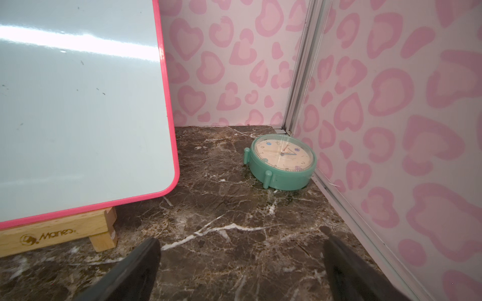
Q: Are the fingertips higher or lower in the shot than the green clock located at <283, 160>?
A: The fingertips are lower in the shot.
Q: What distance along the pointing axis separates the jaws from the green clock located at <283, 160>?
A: Moving straight along its axis, the tool tip reaches the level of the green clock located at <283, 160> after 20.1 cm.
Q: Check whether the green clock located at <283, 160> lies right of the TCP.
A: Yes.
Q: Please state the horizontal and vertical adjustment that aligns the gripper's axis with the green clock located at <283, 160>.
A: Aligning the claw with the green clock located at <283, 160> in the end effector's frame takes 7.6 cm right and 6.1 cm down.
